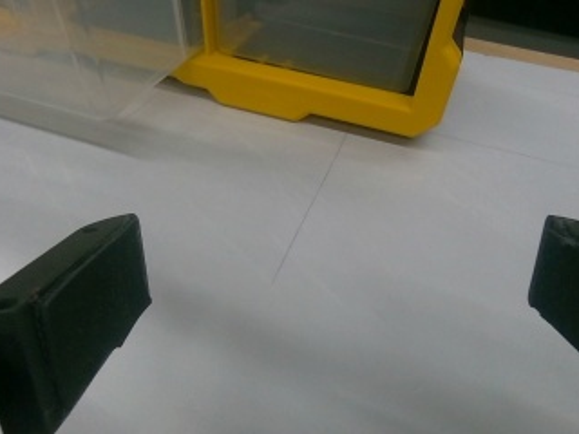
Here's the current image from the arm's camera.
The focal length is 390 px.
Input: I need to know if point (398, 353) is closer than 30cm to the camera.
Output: Yes
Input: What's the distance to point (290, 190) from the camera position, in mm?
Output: Approximately 188mm
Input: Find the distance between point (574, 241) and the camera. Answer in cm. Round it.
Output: Approximately 7cm
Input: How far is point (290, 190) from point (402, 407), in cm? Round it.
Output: Approximately 10cm
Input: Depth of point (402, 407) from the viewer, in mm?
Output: Approximately 120mm
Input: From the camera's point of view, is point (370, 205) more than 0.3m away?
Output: No
